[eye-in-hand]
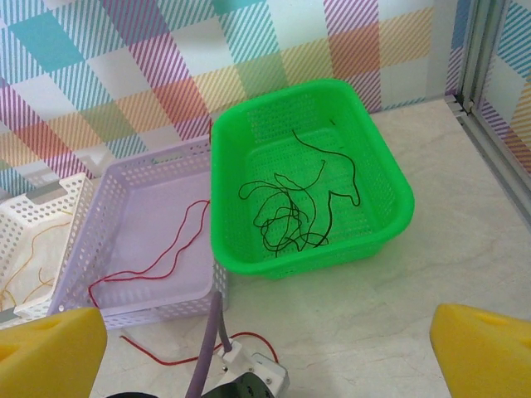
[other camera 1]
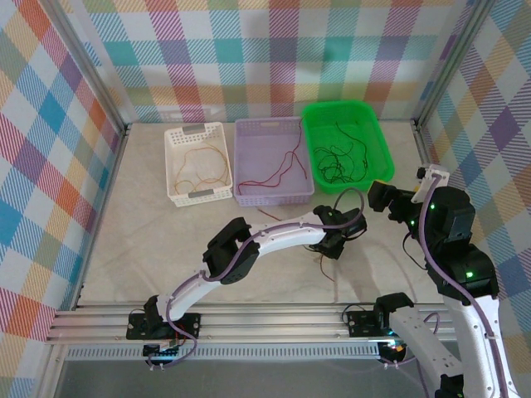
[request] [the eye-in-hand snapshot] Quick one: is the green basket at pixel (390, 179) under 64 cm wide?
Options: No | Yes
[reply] Yes
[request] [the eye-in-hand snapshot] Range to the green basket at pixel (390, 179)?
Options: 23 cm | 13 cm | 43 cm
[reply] 43 cm
